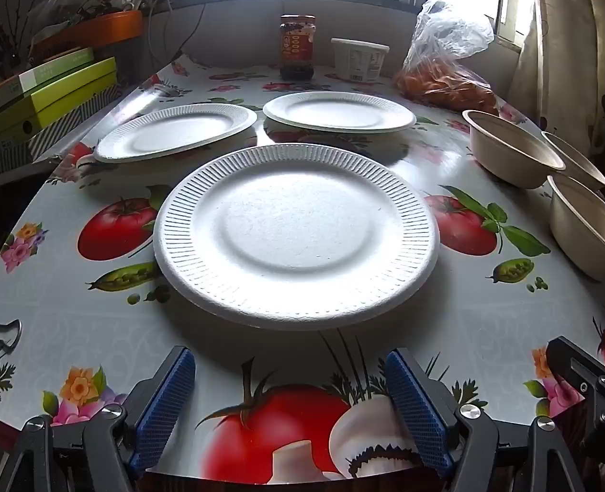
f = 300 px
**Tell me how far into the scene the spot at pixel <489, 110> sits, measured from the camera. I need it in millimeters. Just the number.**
435

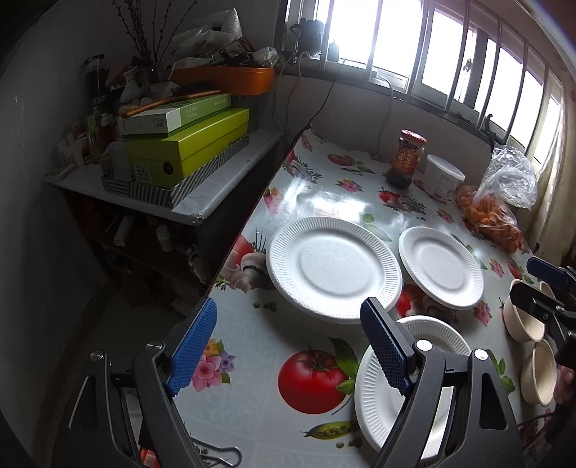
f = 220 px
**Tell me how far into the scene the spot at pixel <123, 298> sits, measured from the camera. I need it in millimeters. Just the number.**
817

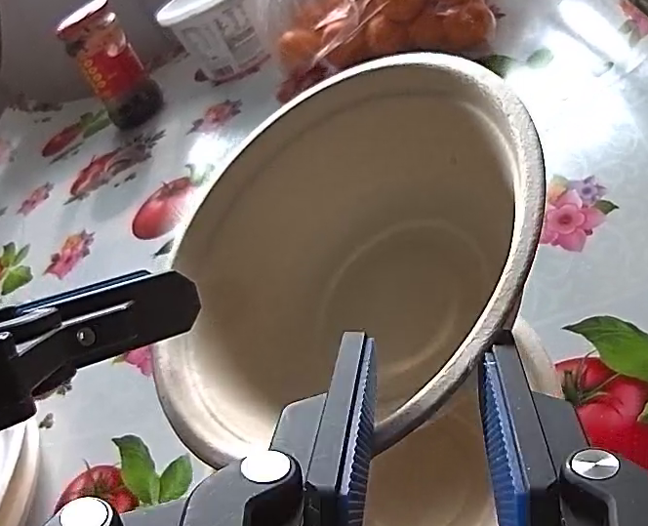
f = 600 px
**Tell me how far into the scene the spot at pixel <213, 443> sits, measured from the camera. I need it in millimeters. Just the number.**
150

